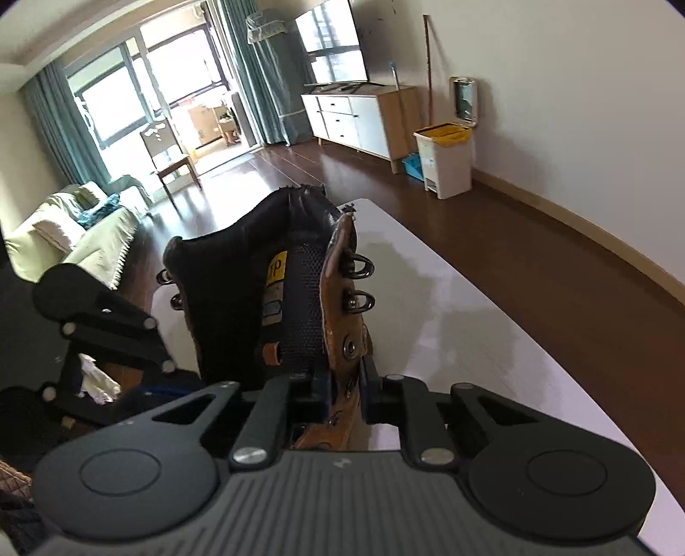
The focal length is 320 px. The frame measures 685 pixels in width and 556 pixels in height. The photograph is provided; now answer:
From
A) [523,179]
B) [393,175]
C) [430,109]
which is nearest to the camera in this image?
[523,179]

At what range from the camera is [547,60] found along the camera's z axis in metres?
0.88

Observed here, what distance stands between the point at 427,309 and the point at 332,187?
2.05 metres

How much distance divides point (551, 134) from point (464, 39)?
695 mm

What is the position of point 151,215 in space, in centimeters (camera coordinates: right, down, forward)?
(-207.1, -85.3, 291.8)

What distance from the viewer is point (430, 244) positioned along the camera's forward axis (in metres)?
1.51

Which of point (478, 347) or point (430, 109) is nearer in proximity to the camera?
point (478, 347)

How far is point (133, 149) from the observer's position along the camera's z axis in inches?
123.83

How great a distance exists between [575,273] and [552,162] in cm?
56.4

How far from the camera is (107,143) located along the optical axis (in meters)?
2.90

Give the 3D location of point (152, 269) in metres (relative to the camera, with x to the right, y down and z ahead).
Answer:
(-1.400, -0.181, 2.027)

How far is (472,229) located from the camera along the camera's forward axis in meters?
1.51

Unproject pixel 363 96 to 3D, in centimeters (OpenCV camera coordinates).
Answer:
(13.1, -134.9, 187.8)

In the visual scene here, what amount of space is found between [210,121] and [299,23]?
212.5cm

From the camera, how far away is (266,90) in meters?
2.96

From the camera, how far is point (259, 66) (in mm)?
2756

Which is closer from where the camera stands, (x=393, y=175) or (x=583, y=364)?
(x=583, y=364)

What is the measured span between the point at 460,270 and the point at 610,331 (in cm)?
71.4

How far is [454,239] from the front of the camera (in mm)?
1489

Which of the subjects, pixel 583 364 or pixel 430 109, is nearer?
pixel 583 364

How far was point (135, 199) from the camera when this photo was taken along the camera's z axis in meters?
2.73

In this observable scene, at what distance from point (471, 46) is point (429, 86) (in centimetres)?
45.3

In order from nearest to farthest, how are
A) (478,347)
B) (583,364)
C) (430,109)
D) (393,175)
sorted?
(478,347)
(583,364)
(430,109)
(393,175)
